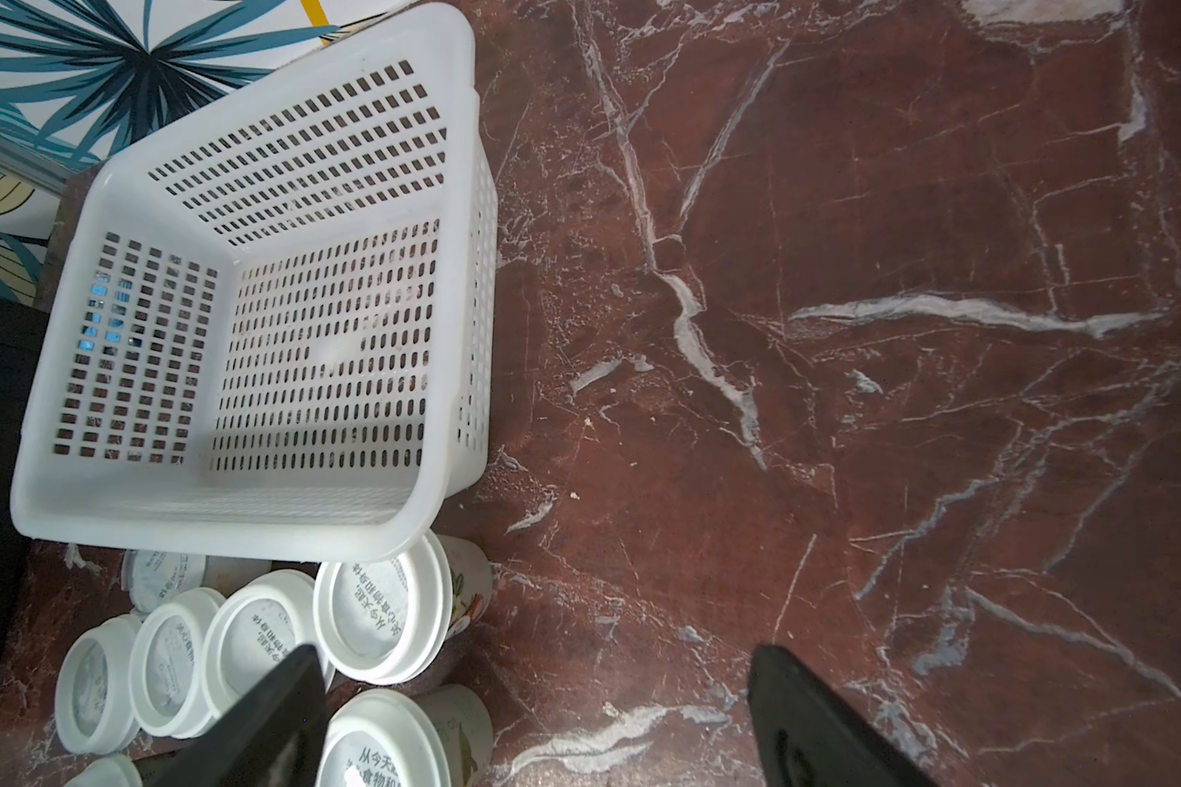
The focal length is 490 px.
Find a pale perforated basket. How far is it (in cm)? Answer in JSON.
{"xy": [259, 405], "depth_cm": 39.2}
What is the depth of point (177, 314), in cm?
41.0
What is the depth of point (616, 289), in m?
0.294
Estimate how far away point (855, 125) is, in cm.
25.8
